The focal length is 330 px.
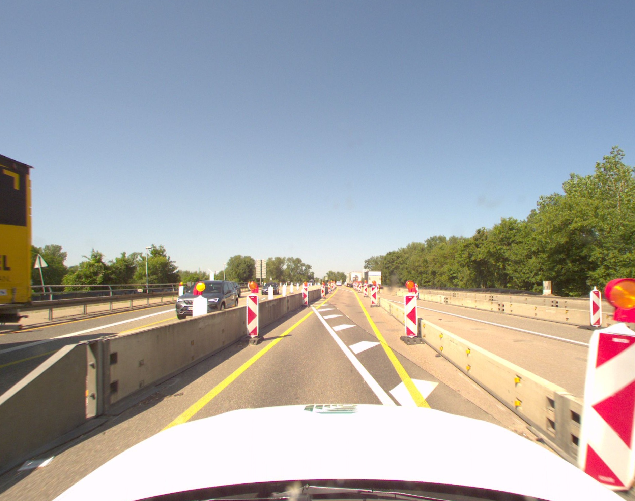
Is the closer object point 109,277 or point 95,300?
point 95,300

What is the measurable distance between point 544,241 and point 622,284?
11.6 m

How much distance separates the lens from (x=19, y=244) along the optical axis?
7.12 metres

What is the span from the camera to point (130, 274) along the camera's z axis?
27982mm

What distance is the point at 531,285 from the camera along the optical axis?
3419cm

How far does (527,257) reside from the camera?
3634 centimetres

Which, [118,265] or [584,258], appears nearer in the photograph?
[118,265]

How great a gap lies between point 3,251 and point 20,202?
3.61 ft

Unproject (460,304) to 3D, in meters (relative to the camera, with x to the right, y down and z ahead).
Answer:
(8.28, 3.13, 18.52)

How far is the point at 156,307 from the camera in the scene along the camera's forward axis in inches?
774

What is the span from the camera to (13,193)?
7.04 metres

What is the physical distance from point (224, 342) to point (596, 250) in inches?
1214

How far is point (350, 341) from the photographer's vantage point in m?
8.32

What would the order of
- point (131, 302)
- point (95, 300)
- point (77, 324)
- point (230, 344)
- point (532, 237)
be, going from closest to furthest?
1. point (230, 344)
2. point (77, 324)
3. point (95, 300)
4. point (131, 302)
5. point (532, 237)

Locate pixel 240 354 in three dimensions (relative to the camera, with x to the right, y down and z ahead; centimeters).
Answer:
(-161, 219, 681)

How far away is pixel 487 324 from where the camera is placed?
10768mm

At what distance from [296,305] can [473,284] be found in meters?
36.8

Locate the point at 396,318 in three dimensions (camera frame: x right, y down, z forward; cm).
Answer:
(312, 265, 1260)

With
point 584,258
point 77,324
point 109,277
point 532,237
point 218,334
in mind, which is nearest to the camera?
point 218,334

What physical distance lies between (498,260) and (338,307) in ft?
98.8

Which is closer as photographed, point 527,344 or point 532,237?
point 527,344

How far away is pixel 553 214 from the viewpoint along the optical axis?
89.8 feet

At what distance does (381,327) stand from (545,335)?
4.57 metres
